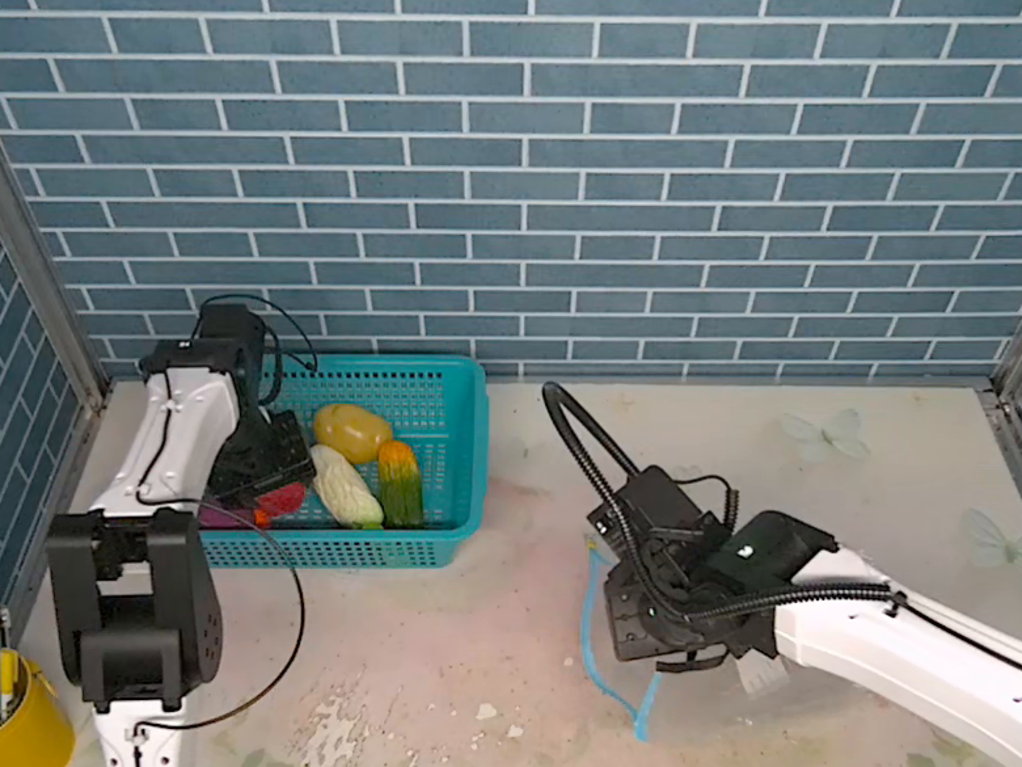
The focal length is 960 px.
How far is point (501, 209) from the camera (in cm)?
107.1
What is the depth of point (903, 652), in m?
0.529
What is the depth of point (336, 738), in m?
0.931
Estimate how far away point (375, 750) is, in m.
0.925
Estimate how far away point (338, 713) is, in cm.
94.6
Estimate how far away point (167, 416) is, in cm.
72.8
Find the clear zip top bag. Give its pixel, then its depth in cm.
(663, 698), 81.1 cm
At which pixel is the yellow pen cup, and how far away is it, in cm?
(29, 753), 82.3 cm
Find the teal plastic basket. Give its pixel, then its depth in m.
(439, 405), 1.144 m
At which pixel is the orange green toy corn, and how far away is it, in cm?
(397, 475), 108.0 cm
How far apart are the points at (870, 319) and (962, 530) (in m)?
0.283
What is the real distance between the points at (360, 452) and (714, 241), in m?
0.473
